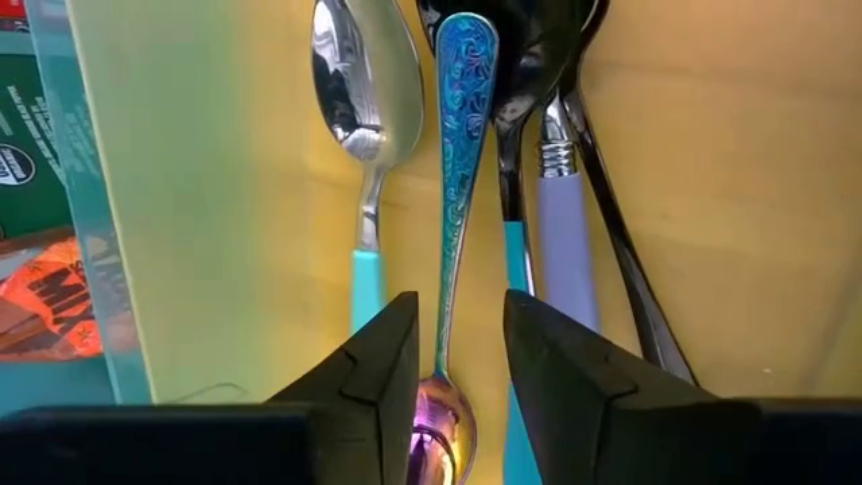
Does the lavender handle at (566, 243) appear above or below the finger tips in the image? In the image, the lavender handle at (566, 243) is above the finger tips.
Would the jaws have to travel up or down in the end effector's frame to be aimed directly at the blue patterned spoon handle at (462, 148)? Go up.
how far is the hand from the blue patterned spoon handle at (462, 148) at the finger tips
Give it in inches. 1.8 inches from the fingertips.
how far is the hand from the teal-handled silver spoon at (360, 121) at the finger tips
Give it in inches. 2.6 inches from the fingertips.
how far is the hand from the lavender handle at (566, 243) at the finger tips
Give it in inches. 1.6 inches from the fingertips.
